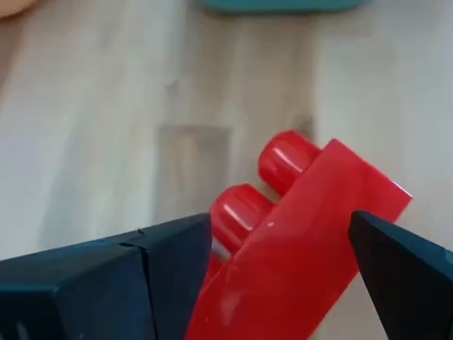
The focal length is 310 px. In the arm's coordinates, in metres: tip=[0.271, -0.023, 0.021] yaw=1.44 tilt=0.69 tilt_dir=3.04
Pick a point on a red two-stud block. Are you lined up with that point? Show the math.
Red two-stud block: at (269, 296)
Going straight down, the gripper lands at: (279, 227)
Offset right in the image ≈ -0.005 m
Offset up in the image ≈ -0.024 m
Image right, in the arm's axes = (cos(yaw), sin(yaw)) = (cos(1.44), sin(1.44)) = (0.130, 0.991)
Image up, in the arm's axes = (-sin(yaw), cos(yaw)) = (-0.991, 0.130)
Move = offset right × image right + offset up × image up = -0.005 × (0.130, 0.991) + (-0.024) × (-0.991, 0.130) = (0.023, -0.008) m
Goal = tip + move = (0.271, -0.023) + (0.023, -0.008) = (0.294, -0.031) m
Distance to move = √(0.023² + (-0.008)²) = 0.024 m
Lined up (within 0.02 m)? 0.024 ≥ 0.02, so no
